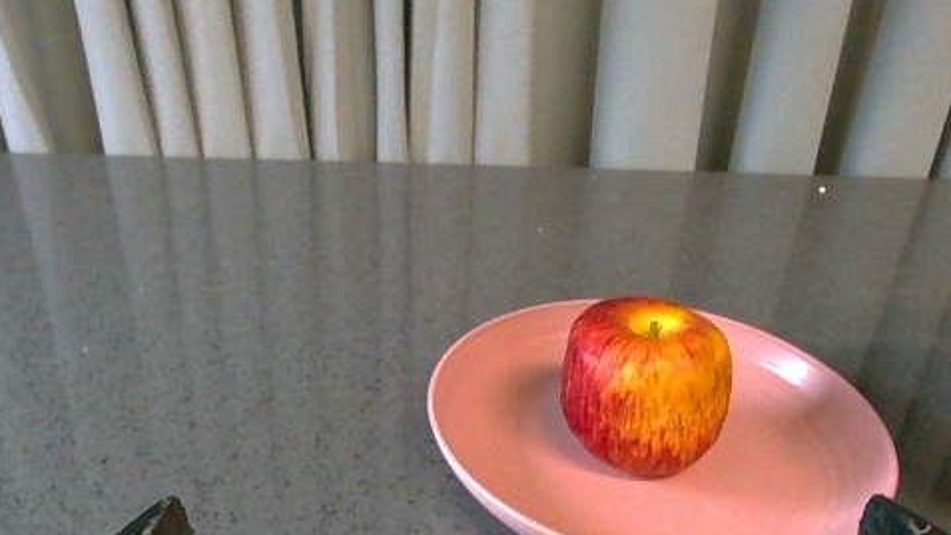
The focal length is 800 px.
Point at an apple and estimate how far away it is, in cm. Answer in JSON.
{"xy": [648, 386], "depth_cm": 30.4}
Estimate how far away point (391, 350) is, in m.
0.438
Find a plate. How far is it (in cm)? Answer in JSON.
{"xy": [760, 518], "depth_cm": 31.8}
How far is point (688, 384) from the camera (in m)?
0.305
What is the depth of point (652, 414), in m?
0.307
